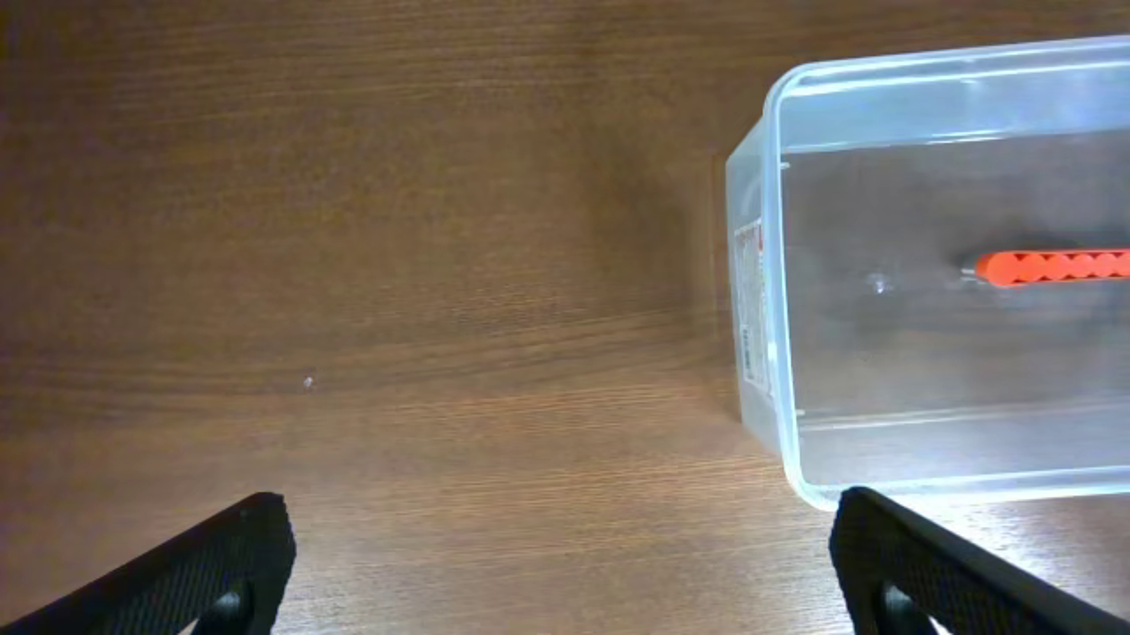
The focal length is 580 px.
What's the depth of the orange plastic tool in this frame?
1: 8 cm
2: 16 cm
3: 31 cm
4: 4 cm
3
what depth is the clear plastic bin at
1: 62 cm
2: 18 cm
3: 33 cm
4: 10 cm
3
